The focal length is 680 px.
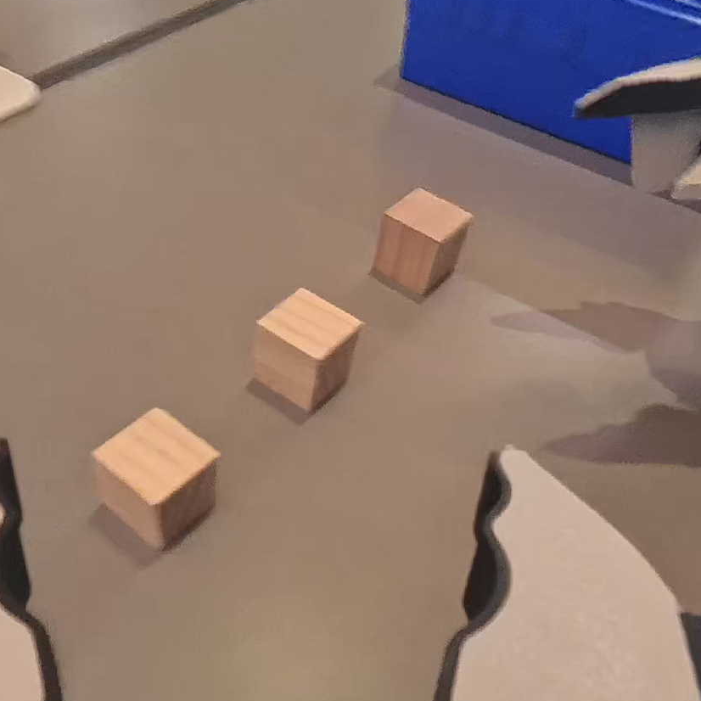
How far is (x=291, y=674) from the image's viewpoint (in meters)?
0.260

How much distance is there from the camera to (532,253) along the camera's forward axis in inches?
19.83

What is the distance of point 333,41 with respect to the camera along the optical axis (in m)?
0.699

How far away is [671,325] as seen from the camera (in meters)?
0.469

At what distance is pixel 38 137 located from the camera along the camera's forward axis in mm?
517

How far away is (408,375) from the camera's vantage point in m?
0.400

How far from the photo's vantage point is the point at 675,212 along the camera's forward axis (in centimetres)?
56.6

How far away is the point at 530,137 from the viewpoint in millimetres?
616
